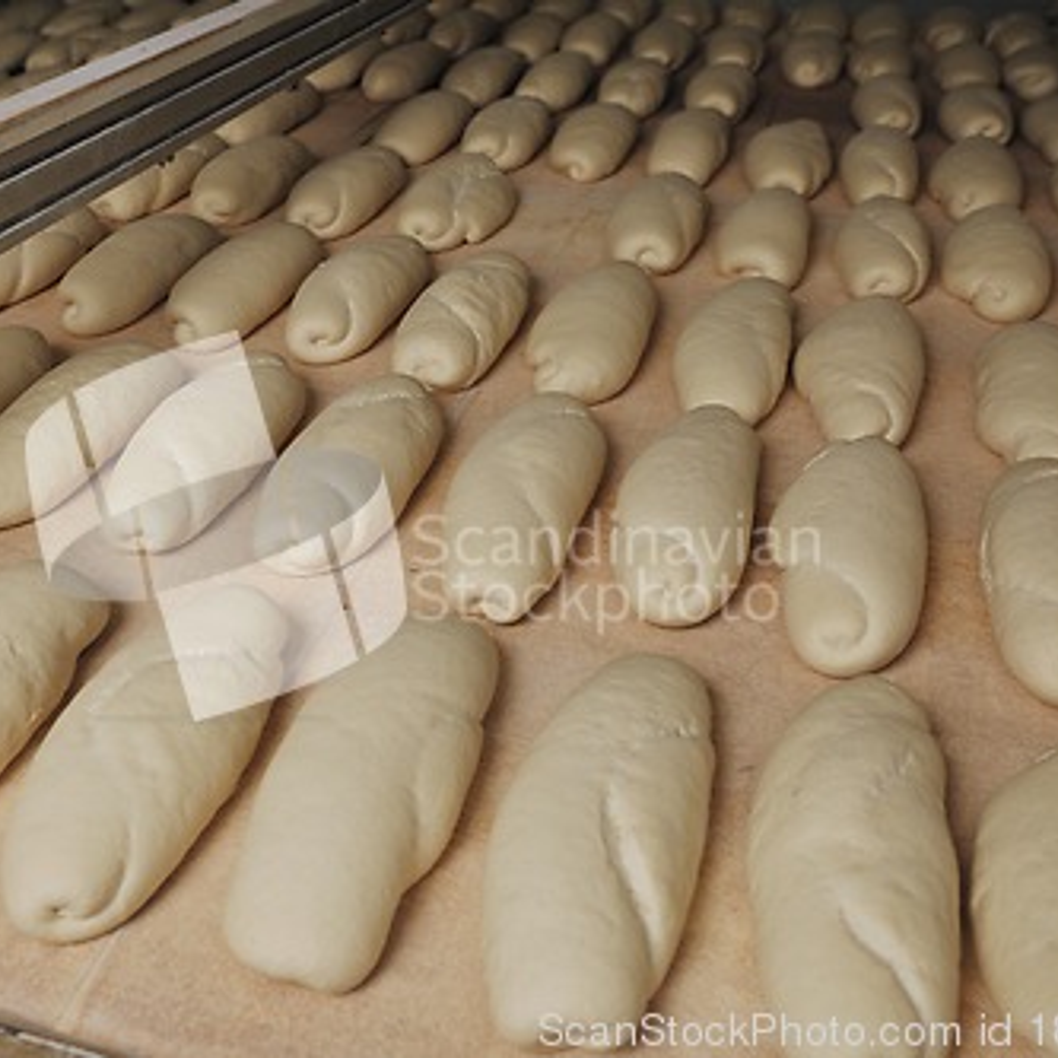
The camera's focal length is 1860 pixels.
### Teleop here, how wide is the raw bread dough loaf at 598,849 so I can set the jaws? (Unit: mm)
94

